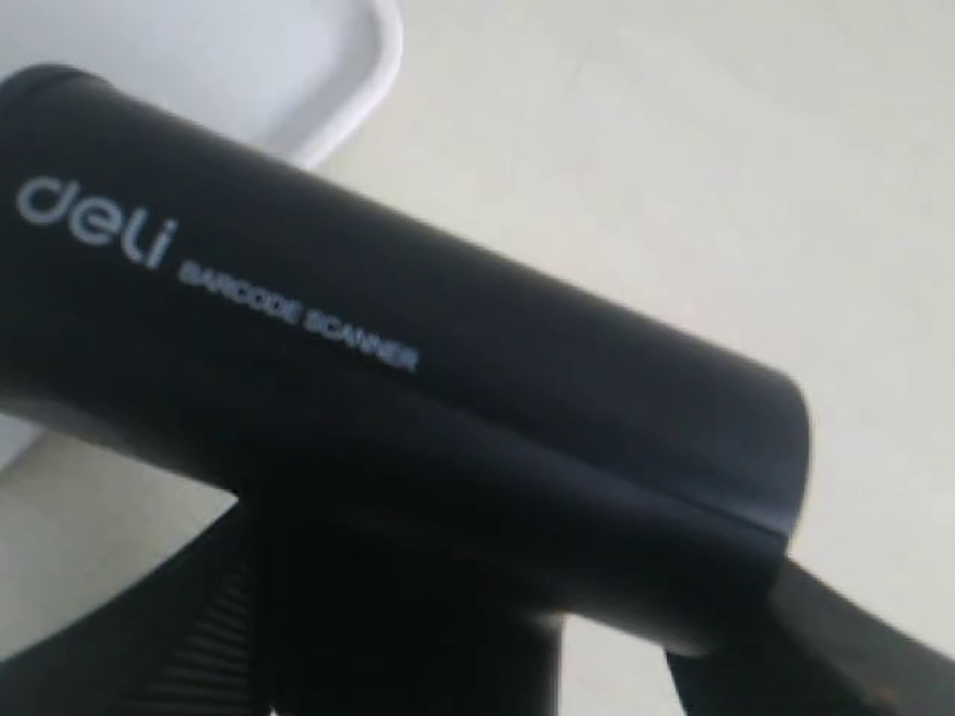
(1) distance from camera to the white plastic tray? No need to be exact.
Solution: In this image, the depth of the white plastic tray is roughly 22cm.
